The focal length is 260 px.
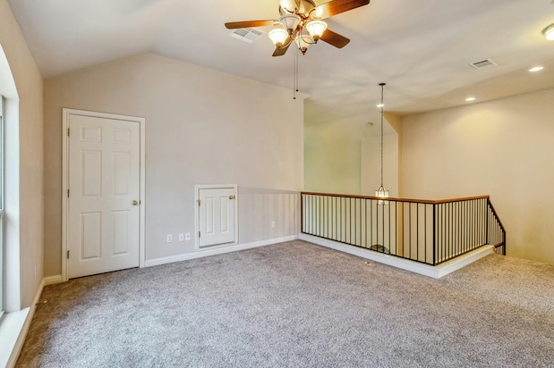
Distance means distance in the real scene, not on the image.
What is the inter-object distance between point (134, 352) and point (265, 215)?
3.12 m

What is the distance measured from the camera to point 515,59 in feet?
11.7

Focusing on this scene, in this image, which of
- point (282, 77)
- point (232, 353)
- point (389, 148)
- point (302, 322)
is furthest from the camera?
point (389, 148)

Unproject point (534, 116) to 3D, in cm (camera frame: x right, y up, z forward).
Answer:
(496, 130, 497)

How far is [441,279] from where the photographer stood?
3.28 metres

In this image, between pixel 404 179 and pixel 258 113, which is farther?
pixel 404 179

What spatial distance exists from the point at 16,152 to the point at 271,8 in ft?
8.61

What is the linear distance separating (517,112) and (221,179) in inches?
234

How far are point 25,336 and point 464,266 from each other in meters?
4.99

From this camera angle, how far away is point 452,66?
12.6 feet

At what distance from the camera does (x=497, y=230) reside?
5.27m

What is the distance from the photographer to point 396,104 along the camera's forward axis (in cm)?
599

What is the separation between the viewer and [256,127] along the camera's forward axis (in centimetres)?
476

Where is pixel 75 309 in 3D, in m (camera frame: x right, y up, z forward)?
(-1.96, -1.23, 2.58)

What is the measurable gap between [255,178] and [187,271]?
1.96 meters

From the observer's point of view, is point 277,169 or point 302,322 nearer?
point 302,322

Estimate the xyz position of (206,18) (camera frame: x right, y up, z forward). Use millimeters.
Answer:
(-767, 1806, 2851)

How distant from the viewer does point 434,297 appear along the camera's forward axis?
2770mm

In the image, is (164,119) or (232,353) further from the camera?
(164,119)

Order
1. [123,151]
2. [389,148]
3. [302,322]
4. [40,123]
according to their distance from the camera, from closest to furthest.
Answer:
[302,322], [40,123], [123,151], [389,148]

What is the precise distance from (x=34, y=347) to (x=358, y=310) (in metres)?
2.67

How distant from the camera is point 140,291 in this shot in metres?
2.97

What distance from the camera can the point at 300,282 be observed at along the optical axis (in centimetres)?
318
